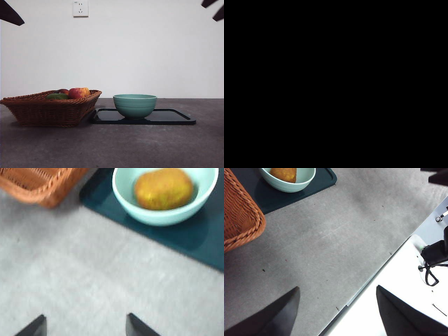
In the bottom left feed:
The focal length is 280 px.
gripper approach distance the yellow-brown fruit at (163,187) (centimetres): 23.4
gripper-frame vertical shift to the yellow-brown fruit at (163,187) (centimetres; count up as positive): 3.0
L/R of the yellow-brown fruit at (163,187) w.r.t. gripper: right
